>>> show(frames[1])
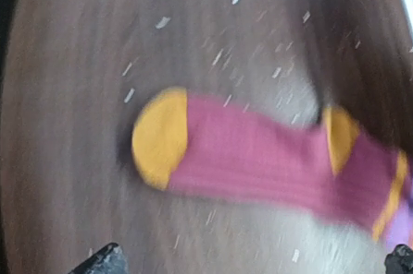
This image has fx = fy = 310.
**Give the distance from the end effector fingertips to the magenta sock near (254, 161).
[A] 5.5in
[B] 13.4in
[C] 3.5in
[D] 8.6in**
A

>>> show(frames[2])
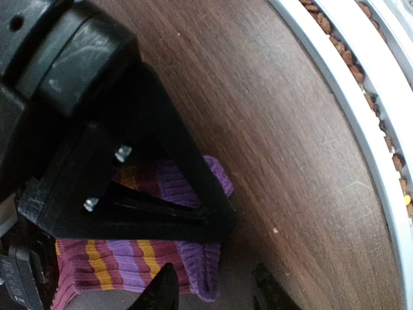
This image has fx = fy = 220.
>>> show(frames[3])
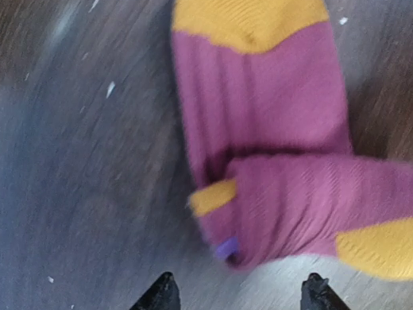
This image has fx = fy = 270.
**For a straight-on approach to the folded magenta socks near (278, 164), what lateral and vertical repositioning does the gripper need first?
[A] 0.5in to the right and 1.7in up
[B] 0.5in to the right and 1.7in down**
A

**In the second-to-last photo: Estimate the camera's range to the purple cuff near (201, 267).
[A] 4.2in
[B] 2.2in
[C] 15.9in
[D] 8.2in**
A

